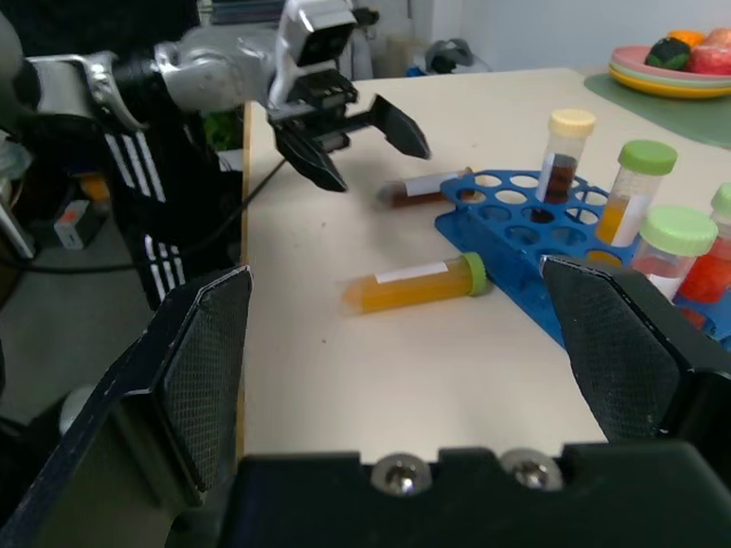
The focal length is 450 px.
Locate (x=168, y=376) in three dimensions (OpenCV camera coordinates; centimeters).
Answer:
(-2.7, 1.5, 6.3)

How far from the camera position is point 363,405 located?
0.288 meters

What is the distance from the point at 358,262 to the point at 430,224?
8.9cm

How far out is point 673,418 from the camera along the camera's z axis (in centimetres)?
6.4

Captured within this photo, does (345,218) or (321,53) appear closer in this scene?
(321,53)

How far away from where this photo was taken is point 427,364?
31.2cm

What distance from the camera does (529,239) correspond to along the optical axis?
0.358 metres

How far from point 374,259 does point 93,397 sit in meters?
0.344

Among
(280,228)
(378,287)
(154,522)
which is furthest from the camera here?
(280,228)

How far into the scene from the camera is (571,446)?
5.1 cm

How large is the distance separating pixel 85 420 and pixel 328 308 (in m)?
0.297

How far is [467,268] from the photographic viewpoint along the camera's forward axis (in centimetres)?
34.6

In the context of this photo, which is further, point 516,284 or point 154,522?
point 516,284

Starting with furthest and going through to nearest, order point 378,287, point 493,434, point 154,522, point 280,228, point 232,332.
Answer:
point 280,228, point 378,287, point 493,434, point 232,332, point 154,522

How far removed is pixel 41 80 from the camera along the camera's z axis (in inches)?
13.31

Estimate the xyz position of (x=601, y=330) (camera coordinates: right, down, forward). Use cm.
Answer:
(4.3, 1.1, 8.1)

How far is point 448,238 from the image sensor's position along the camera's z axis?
1.370 feet

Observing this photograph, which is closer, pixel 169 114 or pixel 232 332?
pixel 232 332

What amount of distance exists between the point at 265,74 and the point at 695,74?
0.650 meters

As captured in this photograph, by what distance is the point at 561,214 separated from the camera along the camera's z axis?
37.1cm

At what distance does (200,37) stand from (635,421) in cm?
40.7

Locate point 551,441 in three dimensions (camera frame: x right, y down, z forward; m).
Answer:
(0.113, 0.102, 0.267)

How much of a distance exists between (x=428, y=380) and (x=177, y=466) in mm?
250
